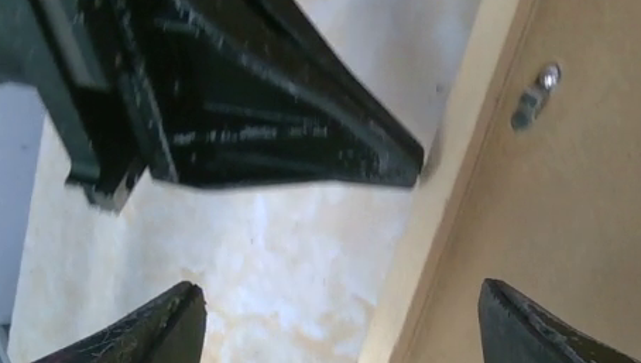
What's the range from the camera to the spot at 517,28?
19 cm
Which one is more in the foreground, the spot at 137,247 or the spot at 284,9?
the spot at 284,9
Is distance camera to the spot at 585,178 smaller than 43 cm? Yes or no?
yes
The spot at 33,326 further away than the spot at 396,171? Yes or no?
yes
Given 30 cm, is the spot at 492,19 nearer the camera than that? Yes or no?
yes
